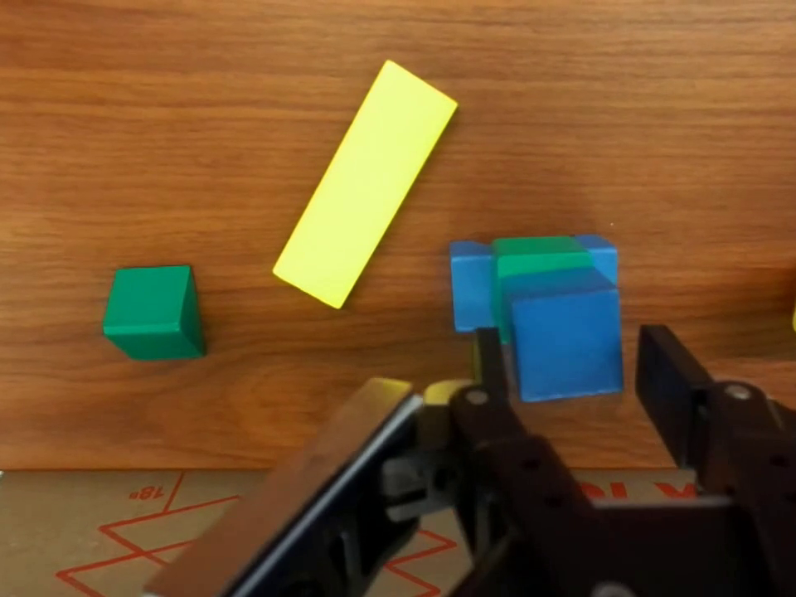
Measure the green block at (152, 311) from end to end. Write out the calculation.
Real size ≈ 3.6 cm
Edge pixels: (150, 268), (155, 359)
Size in pixels = sqrt((155 - 150)^2 + (359 - 268)^2) = 91 px
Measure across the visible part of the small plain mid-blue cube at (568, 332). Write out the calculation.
Real size ≈ 2.9 cm
Edge pixels: (514, 339), (620, 327)
Size in pixels = sqrt((620 - 514)^2 + (339 - 327)^2) = 107 px
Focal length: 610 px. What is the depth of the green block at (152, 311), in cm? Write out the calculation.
Depth = focal length * real size / size in pixels = 610 * 3.6 / 91 = 24.1 cm
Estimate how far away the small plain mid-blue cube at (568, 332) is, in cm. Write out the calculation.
Depth = focal length * real size / size in pixels = 610 * 2.9 / 107 = 16.5 cm
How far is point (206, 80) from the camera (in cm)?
22.4
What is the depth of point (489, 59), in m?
0.225
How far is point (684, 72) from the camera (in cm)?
22.8
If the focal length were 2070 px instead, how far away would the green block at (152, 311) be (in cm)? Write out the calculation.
Depth = focal length * real size / size in pixels = 2070 * 3.6 / 91 = 81.9 cm
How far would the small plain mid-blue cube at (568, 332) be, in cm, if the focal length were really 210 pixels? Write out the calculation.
Depth = focal length * real size / size in pixels = 210 * 2.9 / 107 = 5.7 cm
